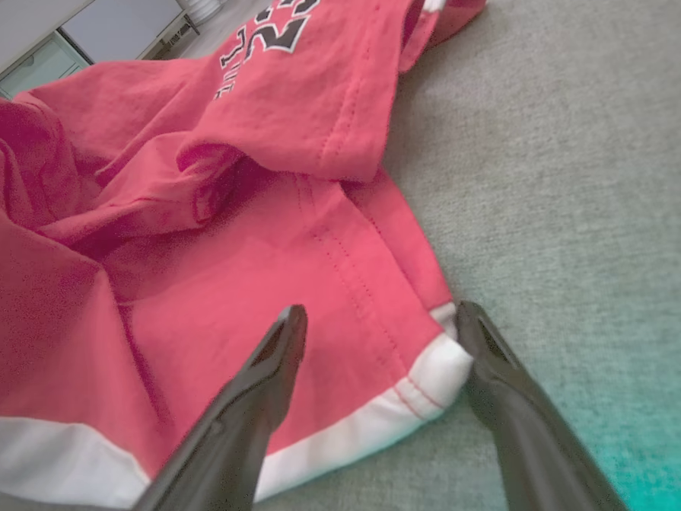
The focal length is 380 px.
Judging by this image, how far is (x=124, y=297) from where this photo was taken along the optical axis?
0.154 metres

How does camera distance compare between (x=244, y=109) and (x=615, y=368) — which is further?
(x=244, y=109)

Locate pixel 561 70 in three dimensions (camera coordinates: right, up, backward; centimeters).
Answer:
(7.3, 6.2, -12.2)

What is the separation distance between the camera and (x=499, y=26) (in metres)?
0.156

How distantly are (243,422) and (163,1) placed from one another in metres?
3.242

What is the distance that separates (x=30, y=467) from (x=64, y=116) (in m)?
0.177

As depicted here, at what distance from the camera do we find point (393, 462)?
8.3 centimetres

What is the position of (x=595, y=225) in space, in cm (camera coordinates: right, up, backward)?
(6.2, 0.7, -8.6)

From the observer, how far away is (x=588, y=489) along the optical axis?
1.97 inches

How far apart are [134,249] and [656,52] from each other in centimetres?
19.9

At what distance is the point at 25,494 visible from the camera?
127 millimetres

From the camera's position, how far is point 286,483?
92 mm

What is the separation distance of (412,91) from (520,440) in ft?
0.452

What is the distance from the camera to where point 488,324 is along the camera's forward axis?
3.32 inches

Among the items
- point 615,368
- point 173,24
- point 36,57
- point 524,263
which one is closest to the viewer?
point 615,368

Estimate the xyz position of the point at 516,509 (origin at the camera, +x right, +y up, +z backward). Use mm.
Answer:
(31, -45, -60)

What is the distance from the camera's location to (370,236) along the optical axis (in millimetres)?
112

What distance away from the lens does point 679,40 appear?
0.105 meters

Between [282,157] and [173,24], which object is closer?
[282,157]

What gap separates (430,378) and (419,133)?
92mm

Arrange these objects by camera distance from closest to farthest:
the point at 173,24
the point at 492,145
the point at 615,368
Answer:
the point at 615,368 → the point at 492,145 → the point at 173,24

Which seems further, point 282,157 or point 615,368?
point 282,157

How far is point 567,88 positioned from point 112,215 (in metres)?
0.165
